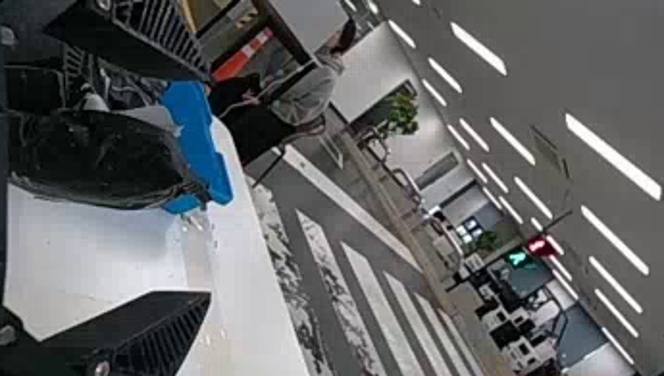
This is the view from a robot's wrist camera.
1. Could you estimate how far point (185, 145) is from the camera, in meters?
0.678 m, roughly.
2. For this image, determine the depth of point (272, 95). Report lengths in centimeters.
Approximately 201.0 cm.
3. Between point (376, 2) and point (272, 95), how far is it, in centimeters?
Roughly 516.1 cm in a straight line.
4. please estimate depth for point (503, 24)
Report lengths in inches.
Looks like 172.6 in.
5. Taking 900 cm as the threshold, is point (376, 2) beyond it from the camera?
No
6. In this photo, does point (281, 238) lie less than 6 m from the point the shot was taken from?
Yes
